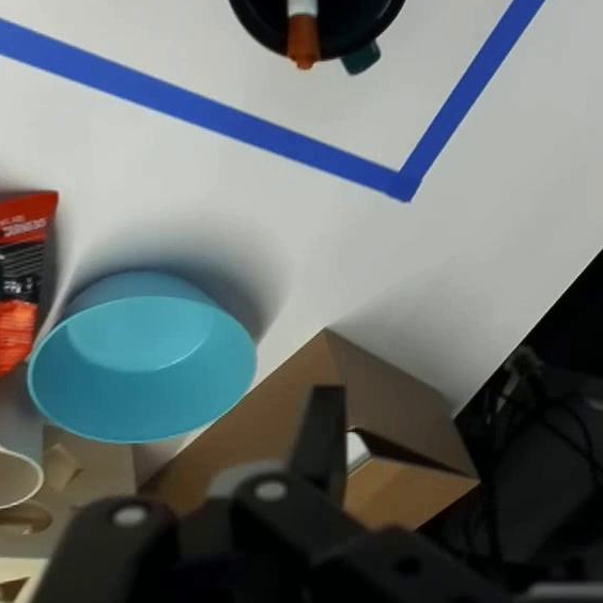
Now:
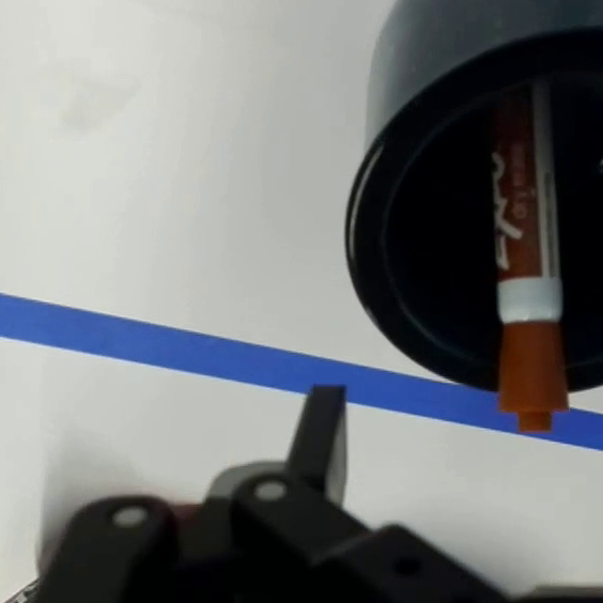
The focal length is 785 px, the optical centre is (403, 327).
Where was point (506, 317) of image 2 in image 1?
[291, 13]
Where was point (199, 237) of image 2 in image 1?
out of view
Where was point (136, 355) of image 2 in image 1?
[20, 57]
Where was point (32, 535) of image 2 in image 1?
out of view
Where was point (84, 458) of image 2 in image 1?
out of view
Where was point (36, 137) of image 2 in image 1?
out of view
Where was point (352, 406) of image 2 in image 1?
[164, 118]
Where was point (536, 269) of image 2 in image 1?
out of view
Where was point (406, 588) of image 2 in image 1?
on the gripper
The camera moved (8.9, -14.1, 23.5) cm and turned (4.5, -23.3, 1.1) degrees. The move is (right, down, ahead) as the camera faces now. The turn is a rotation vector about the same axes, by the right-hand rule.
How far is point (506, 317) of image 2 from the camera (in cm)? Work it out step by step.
Match in image 1: (291, 13)
Lens distortion: small
Corrected for the turn = (291, 13) rotated by (-4.5, 23.3, -1.1) degrees = (609, 76)
Parallax in y = 76 - 317 = -241 px
Pixels from centre = 76 - 327 = -251 px
Depth = (focal length · move down - pixels from centre · move ahead) / parallax = (785 · (-14.1) - (-251) · 23.5) / (-241) = (-11068.5 - (-5898.5)) / (-241) = -5170 / (-241) = 21.5 cm
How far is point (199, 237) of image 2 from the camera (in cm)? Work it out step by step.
Match in image 1: out of view, so can't triangulate
Depth by eye ≈ 30.1 cm
